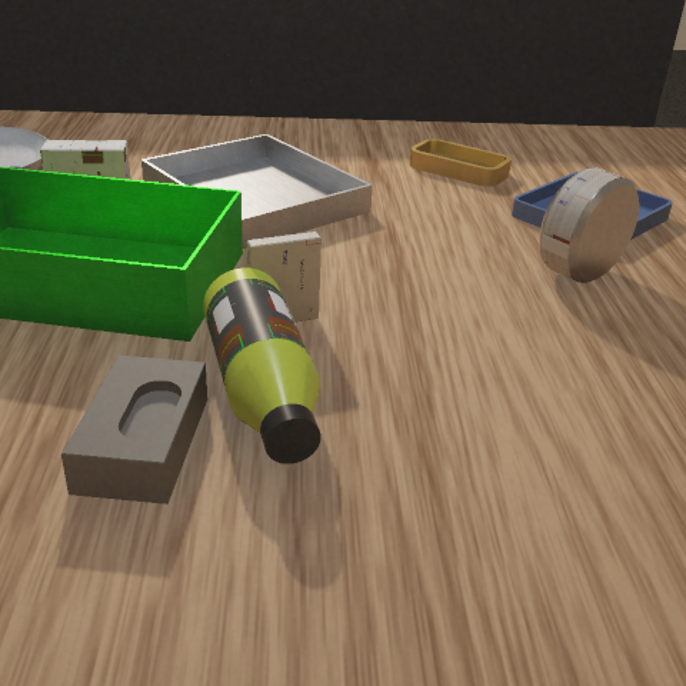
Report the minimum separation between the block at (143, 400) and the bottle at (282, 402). 8mm
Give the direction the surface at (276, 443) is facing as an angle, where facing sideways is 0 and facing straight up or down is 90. 0 deg
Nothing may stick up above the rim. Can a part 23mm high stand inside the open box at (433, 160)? No
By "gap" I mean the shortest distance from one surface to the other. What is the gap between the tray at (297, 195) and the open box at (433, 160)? 112mm
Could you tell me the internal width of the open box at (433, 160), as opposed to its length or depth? 42mm
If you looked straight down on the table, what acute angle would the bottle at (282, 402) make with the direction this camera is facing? 18 deg
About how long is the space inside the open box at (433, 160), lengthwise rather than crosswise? 89mm
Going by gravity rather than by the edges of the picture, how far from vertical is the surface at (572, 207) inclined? 36 deg
